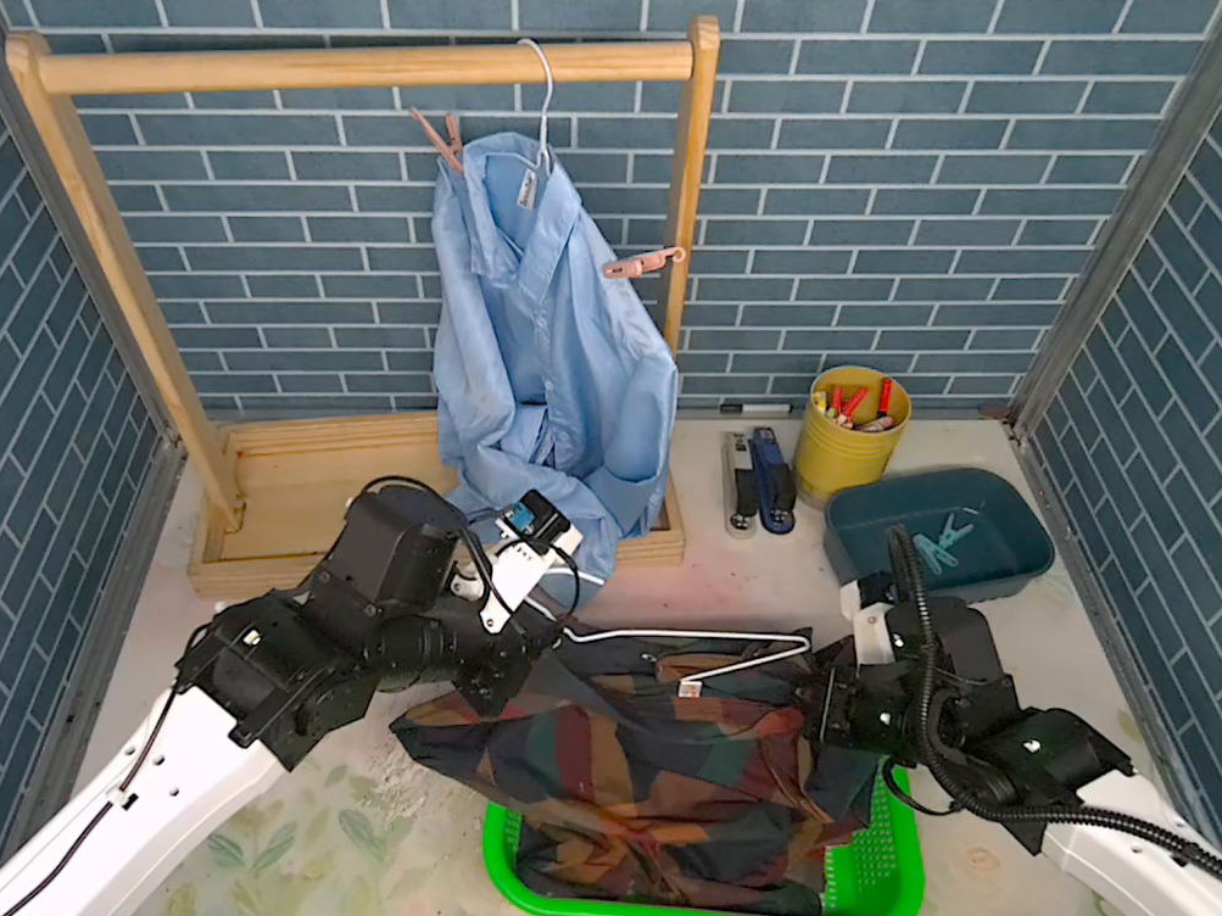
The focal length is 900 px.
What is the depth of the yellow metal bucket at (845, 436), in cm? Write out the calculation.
Edge pixels: (816, 507), (874, 366)
Real size ≈ 18.0 cm
Apparent size = √((874 - 816)² + (507 - 366)²) = 152 px
Depth = focal length · real size / apparent size = 900 · 18.0 / 152 = 106.6 cm
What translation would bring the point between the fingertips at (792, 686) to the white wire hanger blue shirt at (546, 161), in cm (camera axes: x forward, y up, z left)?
-4.1, 46.4, 22.4
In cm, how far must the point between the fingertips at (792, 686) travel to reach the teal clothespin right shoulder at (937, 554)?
36.7
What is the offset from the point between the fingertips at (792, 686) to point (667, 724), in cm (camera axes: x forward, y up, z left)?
-5.4, -2.1, 12.1
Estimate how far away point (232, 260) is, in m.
1.078
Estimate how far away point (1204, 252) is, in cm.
93.9
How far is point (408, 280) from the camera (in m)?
1.113
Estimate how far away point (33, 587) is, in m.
0.958
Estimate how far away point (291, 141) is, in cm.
97.1
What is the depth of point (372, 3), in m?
0.858
